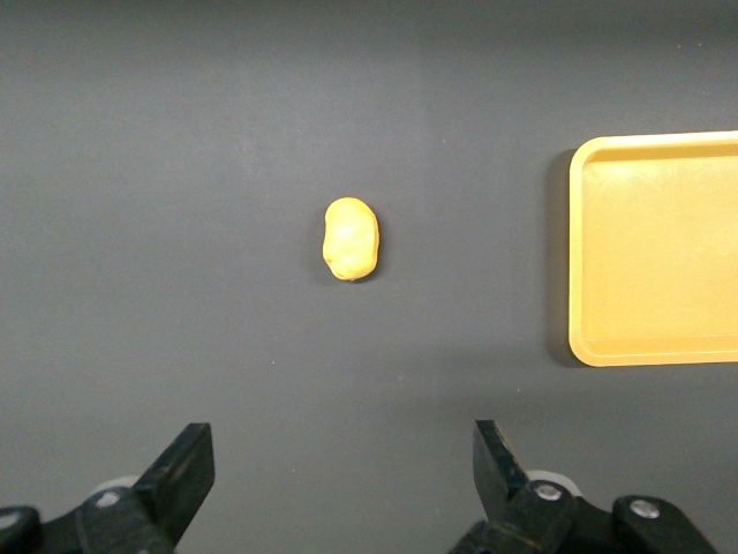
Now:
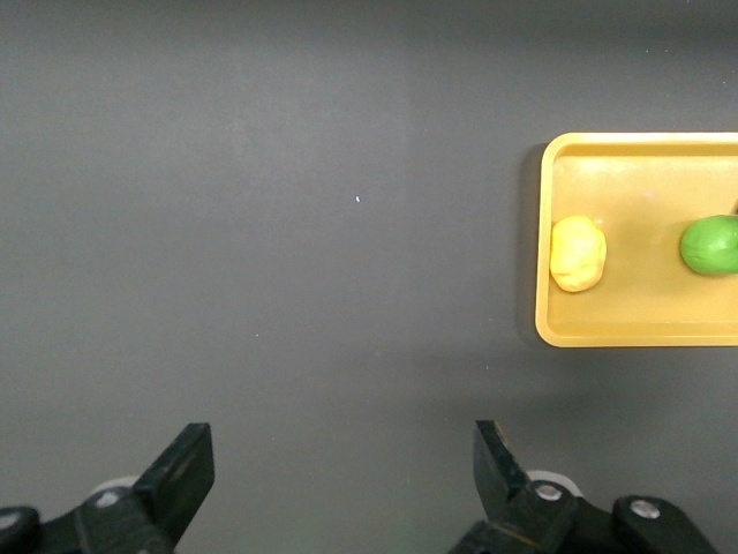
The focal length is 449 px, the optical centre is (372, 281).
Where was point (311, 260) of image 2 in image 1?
[328, 282]
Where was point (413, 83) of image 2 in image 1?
[429, 92]
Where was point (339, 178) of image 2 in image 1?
[354, 195]
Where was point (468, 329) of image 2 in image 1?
[496, 348]
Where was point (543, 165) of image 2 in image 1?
[572, 172]
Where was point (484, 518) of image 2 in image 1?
on the gripper
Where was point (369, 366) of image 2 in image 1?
[393, 391]
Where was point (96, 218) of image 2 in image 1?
[104, 247]
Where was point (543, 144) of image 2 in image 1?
[571, 150]
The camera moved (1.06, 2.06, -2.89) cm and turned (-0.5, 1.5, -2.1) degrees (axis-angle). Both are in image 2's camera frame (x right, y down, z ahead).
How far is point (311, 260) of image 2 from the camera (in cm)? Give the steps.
Match in image 1: (328, 282)
Lens distortion: small
With the camera's turn undone = (328, 282) rotated by (0.5, -1.5, 2.1) degrees = (316, 276)
Parallax in y = 276 − 260 = 16 px
Pixels from centre = 276 − 281 = -5 px
Depth = (focal length × move down − pixels from centre × move ahead) ÷ parallax = (449 × 2.06 − (-5) × (-2.89)) ÷ 16 = (924.94 − 14.45) ÷ 16 = 910.49 ÷ 16 = 56.9 cm
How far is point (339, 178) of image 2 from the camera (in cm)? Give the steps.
Match in image 1: (354, 195)
Lens distortion: small
With the camera's turn undone = (354, 195) rotated by (0.5, -1.5, 2.1) degrees = (345, 190)
Parallax in y = 190 − 178 = 12 px
Pixels from centre = 190 − 281 = -91 px
Depth = (focal length × move down − pixels from centre × move ahead) ÷ parallax = (449 × 2.06 − (-91) × (-2.89)) ÷ 12 = (924.94 − 262.99) ÷ 12 = 661.95 ÷ 12 = 55.2 cm
